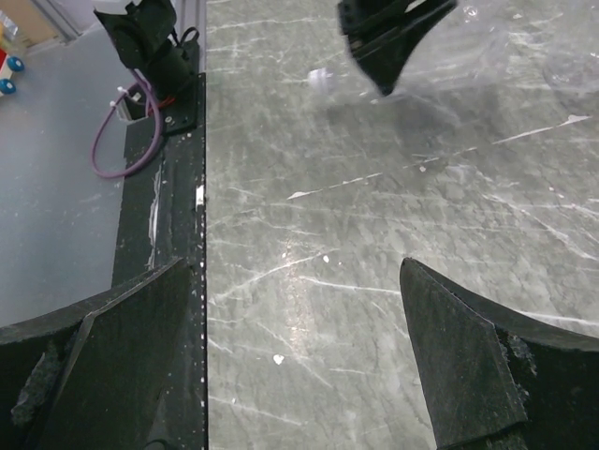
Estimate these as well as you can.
camera-to-surface at [139, 419] distance:
108 mm
sensor-to-surface at [81, 196] distance:
510 mm
measured depth of the surface at [267, 256]:
394 mm
